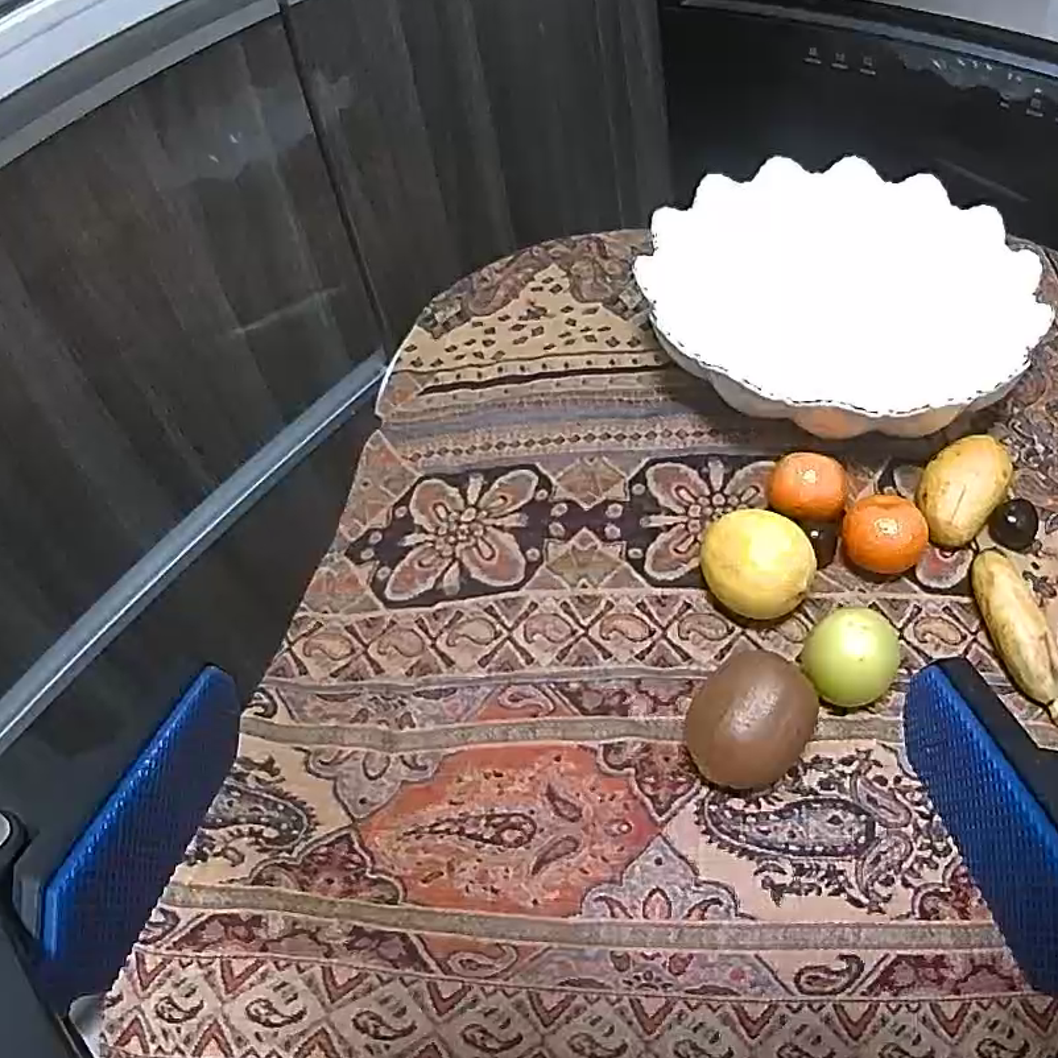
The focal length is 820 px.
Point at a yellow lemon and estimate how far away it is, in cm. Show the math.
Location: (759, 562)
Edges: (701, 565), (817, 565)
Size in pixels = 817 - 701 = 116 px
True size: about 5.9 cm
Distance from the camera = focal length * true size / size in pixels = 820 * 5.9 / 116 = 41.7 cm
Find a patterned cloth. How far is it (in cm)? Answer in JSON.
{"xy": [556, 855], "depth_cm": 33.5}
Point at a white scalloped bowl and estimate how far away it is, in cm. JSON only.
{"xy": [844, 309], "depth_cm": 57.5}
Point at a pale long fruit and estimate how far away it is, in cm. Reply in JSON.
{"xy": [1016, 627], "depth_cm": 35.9}
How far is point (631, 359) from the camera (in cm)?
57.5
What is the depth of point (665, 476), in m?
0.49
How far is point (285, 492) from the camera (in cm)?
65.5
